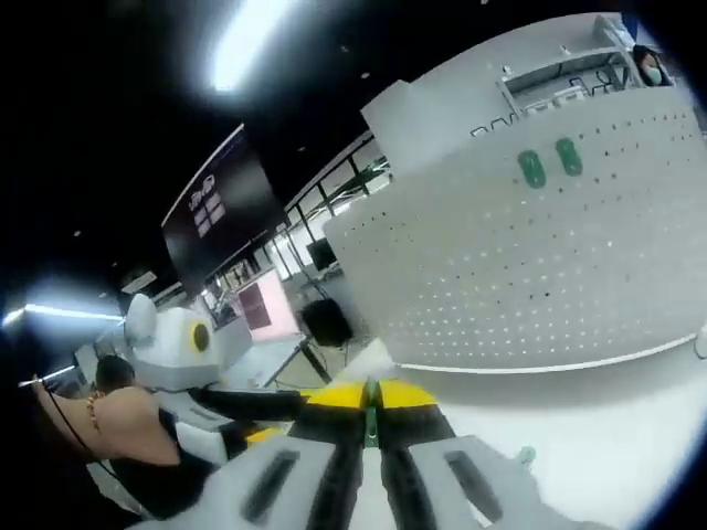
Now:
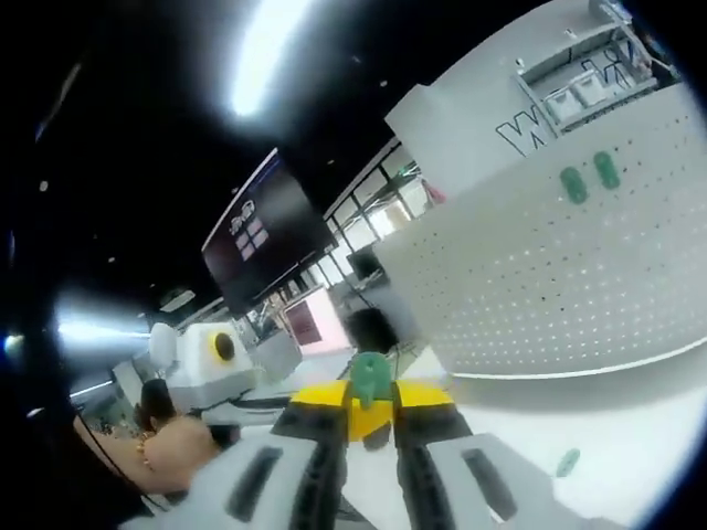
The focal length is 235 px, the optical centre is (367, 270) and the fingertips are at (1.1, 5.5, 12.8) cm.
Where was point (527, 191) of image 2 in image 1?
[482, 171]
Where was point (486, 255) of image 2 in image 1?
[438, 238]
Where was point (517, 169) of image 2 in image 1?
[473, 148]
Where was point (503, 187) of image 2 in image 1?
[457, 165]
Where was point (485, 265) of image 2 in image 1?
[436, 249]
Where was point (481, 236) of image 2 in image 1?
[431, 217]
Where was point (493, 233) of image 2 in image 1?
[444, 214]
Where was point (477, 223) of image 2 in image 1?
[429, 203]
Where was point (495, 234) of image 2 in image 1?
[446, 215]
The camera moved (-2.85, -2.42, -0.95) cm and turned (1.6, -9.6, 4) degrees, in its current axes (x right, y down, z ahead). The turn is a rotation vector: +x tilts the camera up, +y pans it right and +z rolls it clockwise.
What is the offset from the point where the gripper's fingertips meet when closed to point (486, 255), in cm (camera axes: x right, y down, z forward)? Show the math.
In image 1: (438, 238)
Lens distortion: small
Corrected for the turn = (438, 238) rotated by (-1.6, 9.6, -4) degrees = (481, 236)
Shift in y = 236 − 255 = -19 px
Pixels from centre = 236 − 270 = -34 px
Depth = (focal length × move down − pixels from centre × move ahead) ÷ shift = (235 × (-2.42) − (-34) × (-0.95)) ÷ (-19) = (-568.7 − 32.3) ÷ (-19) = -601 ÷ (-19) = 31.6 cm
Right of the camera ≈ 17.7 cm
Down from the camera ≈ -2.3 cm
Offset = (right, down, depth) − fingertips = (17.7, -2.3, 31.6) − (1.1, 5.5, 12.8) = (16.6, -7.8, 18.8) cm
Is that point where the fingertips would close? no
